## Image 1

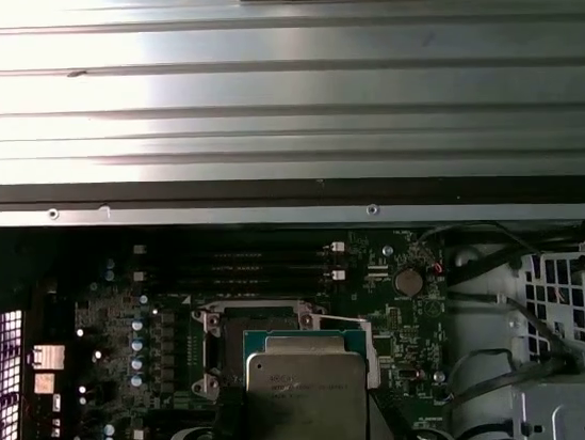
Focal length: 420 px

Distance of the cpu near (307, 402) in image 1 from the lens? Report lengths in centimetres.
about 14.7 cm
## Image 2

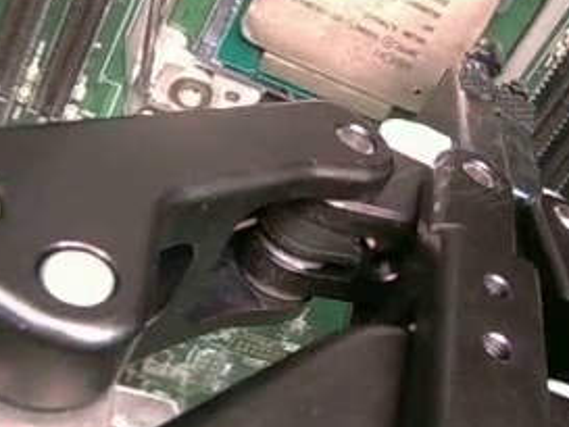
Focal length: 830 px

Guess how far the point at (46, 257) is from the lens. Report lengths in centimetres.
about 7.4 cm
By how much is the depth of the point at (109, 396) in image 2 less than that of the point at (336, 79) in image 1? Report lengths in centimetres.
28.4 cm
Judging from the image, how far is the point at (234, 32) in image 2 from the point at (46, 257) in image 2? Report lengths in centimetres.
about 9.4 cm
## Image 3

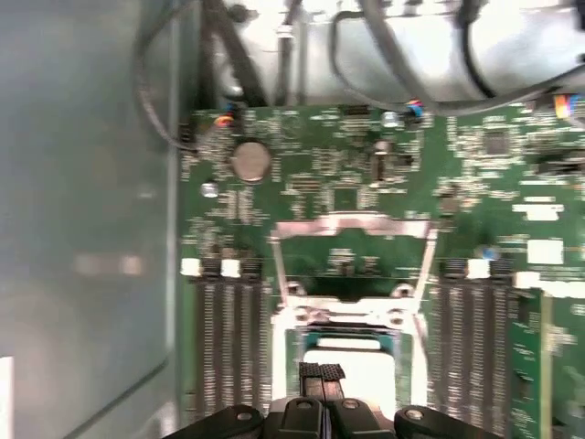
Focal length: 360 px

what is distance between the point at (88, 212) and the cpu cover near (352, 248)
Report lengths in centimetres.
about 11.9 cm
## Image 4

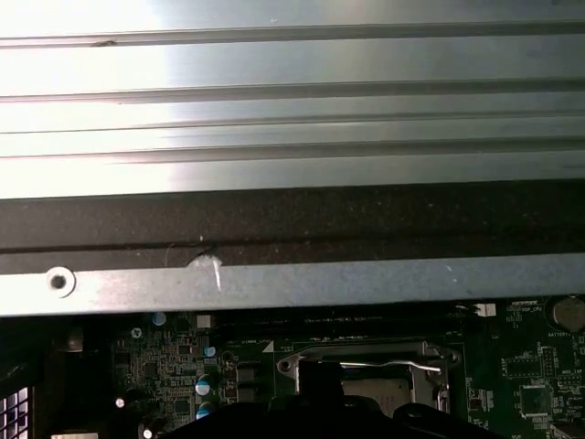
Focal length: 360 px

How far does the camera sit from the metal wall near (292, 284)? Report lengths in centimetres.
about 5.6 cm
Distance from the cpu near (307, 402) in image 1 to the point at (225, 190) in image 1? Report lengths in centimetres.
about 8.9 cm
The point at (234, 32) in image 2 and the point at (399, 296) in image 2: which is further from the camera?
the point at (234, 32) in image 2
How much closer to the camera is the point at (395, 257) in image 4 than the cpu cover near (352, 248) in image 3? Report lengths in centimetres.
12.8 cm
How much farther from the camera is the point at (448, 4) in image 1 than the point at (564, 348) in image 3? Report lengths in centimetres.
19.7 cm
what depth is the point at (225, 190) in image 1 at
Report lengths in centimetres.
about 17.9 cm
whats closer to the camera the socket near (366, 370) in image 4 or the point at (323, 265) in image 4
the point at (323, 265) in image 4
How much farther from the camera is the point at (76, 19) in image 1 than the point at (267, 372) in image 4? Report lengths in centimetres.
16.3 cm
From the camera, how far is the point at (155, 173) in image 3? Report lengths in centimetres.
about 17.6 cm
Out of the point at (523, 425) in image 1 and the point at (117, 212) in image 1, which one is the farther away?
the point at (523, 425) in image 1
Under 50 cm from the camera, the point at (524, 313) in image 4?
yes
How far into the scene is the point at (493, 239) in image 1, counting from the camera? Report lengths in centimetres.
about 34.3 cm
